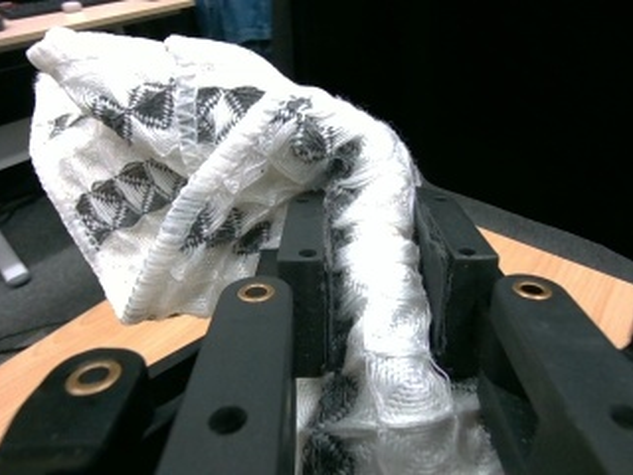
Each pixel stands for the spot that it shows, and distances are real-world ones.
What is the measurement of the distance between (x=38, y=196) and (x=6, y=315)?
739 millimetres

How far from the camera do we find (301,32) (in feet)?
4.621

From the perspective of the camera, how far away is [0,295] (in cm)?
147.3

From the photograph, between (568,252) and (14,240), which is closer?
(568,252)

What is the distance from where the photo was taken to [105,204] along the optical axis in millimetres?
118

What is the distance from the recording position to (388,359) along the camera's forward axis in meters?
0.080

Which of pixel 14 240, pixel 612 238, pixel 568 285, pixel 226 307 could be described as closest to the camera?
pixel 226 307

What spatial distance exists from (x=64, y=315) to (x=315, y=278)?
154.2 centimetres

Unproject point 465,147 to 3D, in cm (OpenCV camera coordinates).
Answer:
(45.2, -27.2, 127.5)

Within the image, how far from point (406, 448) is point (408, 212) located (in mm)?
51

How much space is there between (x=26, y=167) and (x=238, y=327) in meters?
2.228

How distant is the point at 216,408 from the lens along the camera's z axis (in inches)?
2.08

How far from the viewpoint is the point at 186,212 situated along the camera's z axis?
10.4cm

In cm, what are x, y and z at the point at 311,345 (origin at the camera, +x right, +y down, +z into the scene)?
(-0.1, 2.1, 8.3)

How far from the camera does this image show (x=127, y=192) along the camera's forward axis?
0.116 m

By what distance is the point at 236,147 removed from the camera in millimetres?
99

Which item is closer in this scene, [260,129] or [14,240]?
[260,129]
